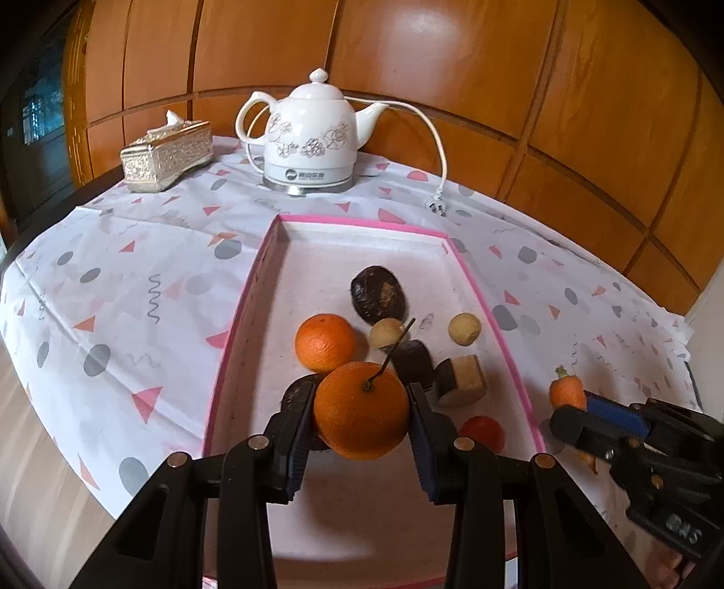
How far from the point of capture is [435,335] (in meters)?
0.221

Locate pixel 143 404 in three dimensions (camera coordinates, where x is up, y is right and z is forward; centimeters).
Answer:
(-5.9, -14.3, 13.6)

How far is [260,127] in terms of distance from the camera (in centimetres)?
47.0

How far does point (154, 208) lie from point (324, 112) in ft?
0.953

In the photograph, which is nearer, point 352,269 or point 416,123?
point 352,269

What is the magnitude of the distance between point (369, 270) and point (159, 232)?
0.910 feet

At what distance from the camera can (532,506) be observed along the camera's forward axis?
0.051 meters

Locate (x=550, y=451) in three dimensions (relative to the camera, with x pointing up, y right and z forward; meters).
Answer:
(-0.106, 0.149, 0.158)

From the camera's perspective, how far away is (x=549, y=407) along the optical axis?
0.615 ft

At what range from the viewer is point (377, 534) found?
0.115m

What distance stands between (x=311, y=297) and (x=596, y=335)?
15.42 inches

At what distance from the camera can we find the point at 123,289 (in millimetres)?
202

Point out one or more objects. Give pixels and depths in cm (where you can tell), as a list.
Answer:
- pink-rimmed tray [254,308]: 20.2 cm
- patterned tablecloth [136,272]: 22.1 cm
- white kettle [312,141]: 32.5 cm
- dark fruit [378,295]: 20.4 cm
- small red fruit [482,433]: 14.4 cm
- loose cord [441,152]

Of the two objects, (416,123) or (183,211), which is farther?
(416,123)

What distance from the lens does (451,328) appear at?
213mm

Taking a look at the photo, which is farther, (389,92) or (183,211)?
(389,92)

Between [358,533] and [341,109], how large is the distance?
0.461 meters

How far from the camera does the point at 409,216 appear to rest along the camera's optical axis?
1.114 feet
